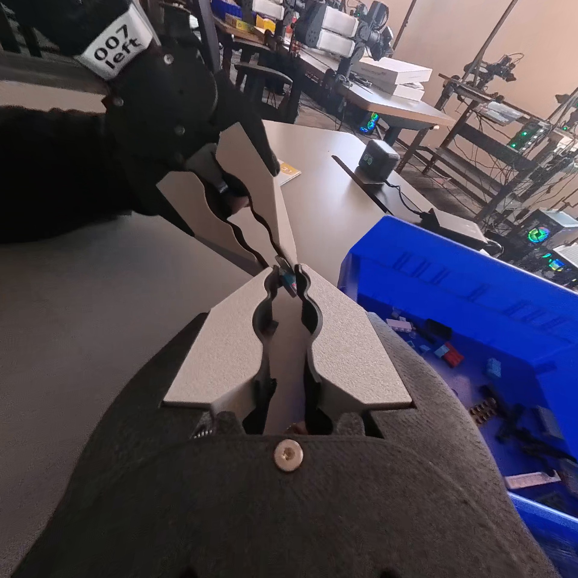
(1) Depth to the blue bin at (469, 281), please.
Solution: 267 millimeters
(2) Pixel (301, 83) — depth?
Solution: 1353 millimeters
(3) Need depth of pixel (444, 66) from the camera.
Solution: 3191 millimeters
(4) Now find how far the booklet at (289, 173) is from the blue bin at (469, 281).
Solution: 343 millimeters
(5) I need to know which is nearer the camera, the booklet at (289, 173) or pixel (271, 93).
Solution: The booklet at (289, 173)
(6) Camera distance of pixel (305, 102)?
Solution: 3864 millimeters
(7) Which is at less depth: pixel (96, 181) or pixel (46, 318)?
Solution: Pixel (46, 318)
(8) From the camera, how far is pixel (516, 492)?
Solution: 207 millimeters
